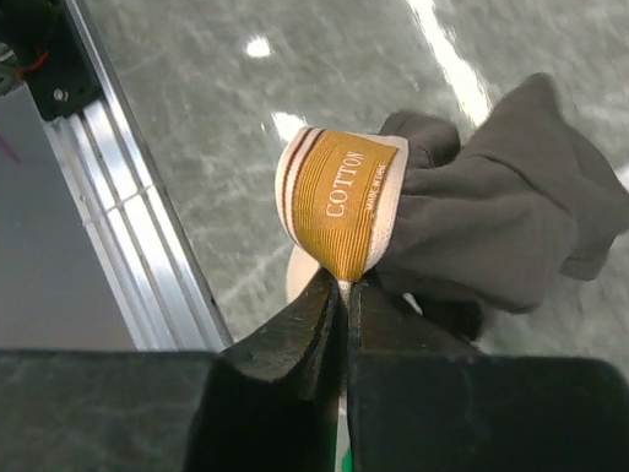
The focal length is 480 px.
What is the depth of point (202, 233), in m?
0.457
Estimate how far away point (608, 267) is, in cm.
38.5
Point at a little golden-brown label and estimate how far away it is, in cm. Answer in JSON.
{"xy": [341, 175], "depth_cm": 12.9}
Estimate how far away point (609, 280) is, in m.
0.385
